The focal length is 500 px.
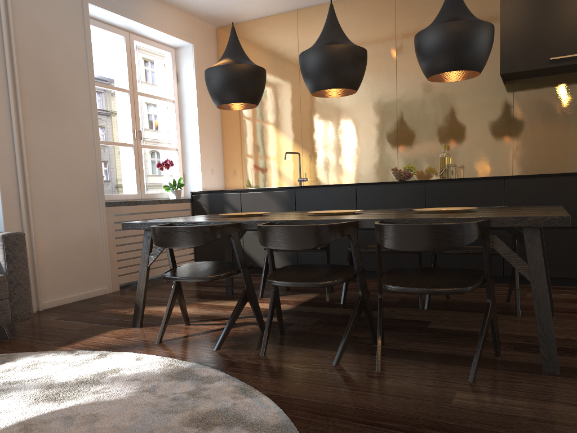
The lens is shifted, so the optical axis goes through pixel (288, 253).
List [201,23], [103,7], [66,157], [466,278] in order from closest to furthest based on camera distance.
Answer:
[466,278] → [66,157] → [103,7] → [201,23]

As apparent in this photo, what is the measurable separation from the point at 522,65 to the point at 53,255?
4.09 meters

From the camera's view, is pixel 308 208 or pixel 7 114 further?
pixel 308 208

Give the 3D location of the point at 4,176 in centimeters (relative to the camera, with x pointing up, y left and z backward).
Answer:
(56, 205, -360)

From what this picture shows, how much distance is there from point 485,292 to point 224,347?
2192 millimetres

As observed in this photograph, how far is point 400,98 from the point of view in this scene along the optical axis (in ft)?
16.4

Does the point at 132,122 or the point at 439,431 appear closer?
the point at 439,431

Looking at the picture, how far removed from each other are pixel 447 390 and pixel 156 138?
165 feet

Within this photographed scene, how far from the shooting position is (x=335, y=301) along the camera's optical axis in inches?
147

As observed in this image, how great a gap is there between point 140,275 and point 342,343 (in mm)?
1487

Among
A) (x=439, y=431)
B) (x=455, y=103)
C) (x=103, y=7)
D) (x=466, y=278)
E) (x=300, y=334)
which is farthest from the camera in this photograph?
(x=455, y=103)

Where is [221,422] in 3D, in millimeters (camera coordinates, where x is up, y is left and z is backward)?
(-607, 241, -1796)

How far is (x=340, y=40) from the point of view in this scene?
287 centimetres

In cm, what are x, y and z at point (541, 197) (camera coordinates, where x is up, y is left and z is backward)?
(44, -199, -392)

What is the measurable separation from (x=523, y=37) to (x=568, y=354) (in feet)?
9.32

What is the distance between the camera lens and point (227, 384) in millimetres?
2158

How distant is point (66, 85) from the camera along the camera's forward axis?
4044 mm

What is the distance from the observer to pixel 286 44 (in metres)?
5.48

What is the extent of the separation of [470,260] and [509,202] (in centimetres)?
57

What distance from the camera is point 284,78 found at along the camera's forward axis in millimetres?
5540

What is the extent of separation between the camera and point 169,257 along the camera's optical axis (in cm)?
300

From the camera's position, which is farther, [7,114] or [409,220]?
[7,114]

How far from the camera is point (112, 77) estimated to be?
2098cm
